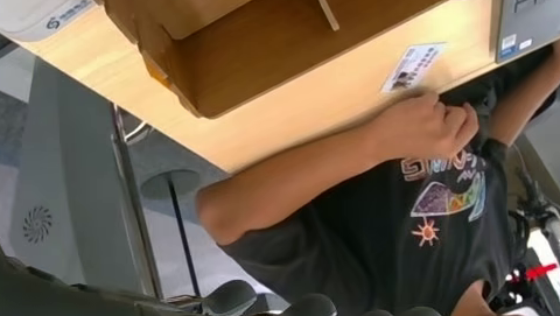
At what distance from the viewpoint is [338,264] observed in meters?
0.662

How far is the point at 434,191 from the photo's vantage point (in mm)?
703

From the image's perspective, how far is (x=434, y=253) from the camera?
0.683m

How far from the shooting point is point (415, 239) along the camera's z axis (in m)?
0.679

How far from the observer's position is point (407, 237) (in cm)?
67.7

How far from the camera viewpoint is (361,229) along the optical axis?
2.238 ft

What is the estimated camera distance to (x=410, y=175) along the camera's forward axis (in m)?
0.702
